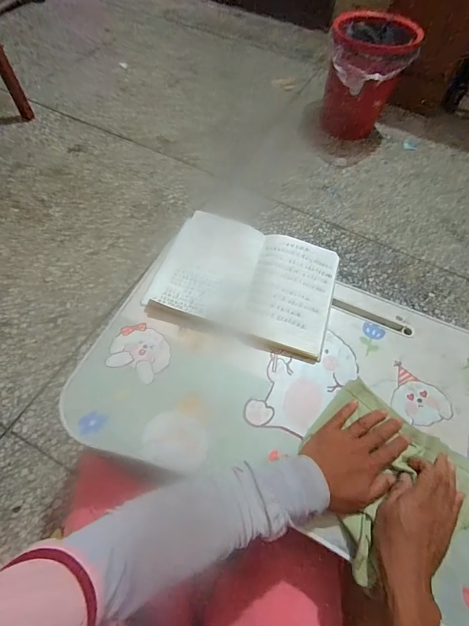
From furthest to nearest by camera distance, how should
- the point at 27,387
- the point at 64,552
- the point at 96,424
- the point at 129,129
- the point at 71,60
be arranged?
1. the point at 71,60
2. the point at 129,129
3. the point at 27,387
4. the point at 96,424
5. the point at 64,552

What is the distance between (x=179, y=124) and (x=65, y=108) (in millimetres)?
373

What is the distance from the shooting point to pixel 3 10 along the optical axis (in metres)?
1.268

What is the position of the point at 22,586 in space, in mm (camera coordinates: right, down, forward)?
(-135, 175, 209)

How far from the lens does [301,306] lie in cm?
51.6

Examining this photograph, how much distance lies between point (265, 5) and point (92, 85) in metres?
0.794

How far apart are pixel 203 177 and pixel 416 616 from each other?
100.2 cm

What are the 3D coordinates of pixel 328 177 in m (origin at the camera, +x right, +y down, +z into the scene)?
(0.291, -0.420, 1.015)

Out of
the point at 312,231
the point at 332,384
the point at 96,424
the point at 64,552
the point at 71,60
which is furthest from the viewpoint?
the point at 71,60

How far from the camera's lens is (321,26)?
131.6cm

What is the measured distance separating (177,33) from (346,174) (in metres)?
0.963

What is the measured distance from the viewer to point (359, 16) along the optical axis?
910 millimetres

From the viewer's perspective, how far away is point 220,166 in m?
1.002

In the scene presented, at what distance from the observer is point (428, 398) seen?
473 millimetres

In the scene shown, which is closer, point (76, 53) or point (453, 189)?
point (453, 189)

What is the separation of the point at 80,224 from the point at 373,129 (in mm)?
987

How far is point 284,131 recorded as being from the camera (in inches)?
42.39

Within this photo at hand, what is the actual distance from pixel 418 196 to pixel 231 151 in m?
0.588

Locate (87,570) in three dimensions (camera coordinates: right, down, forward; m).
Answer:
(-0.108, 0.189, 0.240)

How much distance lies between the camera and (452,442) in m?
0.442

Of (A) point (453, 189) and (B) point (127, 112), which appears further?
(B) point (127, 112)

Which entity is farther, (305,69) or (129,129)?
(305,69)

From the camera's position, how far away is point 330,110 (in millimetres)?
1017
